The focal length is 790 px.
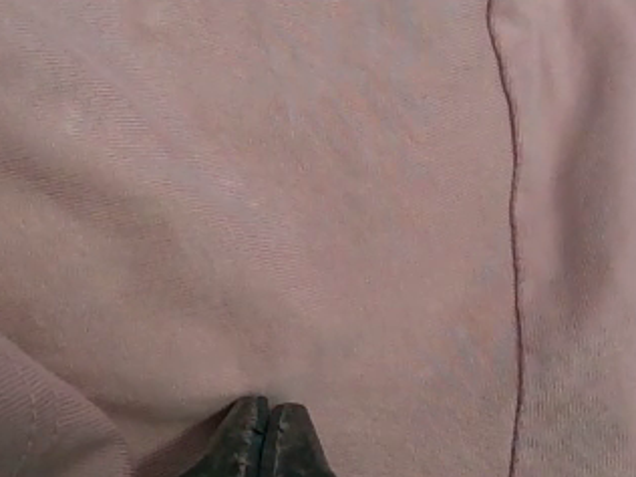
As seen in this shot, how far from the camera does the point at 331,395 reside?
15.0cm

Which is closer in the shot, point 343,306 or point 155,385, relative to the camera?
point 155,385

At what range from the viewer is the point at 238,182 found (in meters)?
0.156

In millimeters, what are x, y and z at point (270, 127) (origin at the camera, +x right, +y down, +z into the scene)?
(-10, -22, 165)

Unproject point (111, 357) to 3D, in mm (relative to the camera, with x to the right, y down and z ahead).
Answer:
(-35, 20, 133)

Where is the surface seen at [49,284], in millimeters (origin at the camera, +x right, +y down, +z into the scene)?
(-46, 8, 133)

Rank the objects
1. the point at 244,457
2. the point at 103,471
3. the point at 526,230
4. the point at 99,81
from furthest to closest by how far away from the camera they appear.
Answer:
the point at 526,230 > the point at 99,81 > the point at 103,471 > the point at 244,457

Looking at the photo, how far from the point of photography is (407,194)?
17.2 cm

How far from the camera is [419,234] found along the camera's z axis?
0.559 ft

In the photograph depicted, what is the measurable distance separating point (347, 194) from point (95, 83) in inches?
2.13

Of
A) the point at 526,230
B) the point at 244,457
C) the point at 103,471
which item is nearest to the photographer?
the point at 244,457

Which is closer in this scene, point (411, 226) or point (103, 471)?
point (103, 471)

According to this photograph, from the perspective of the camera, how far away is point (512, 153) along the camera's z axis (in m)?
0.186

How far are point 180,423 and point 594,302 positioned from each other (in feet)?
0.317

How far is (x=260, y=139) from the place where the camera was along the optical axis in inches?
6.43

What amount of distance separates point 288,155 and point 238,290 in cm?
3.3

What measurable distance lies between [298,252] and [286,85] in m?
0.037

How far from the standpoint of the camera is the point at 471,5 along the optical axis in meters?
0.193

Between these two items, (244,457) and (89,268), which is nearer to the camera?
(244,457)

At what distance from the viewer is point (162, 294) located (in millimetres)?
140

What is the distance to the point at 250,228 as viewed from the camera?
153mm

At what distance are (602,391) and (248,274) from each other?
8.2cm

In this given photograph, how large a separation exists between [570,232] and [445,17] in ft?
0.188
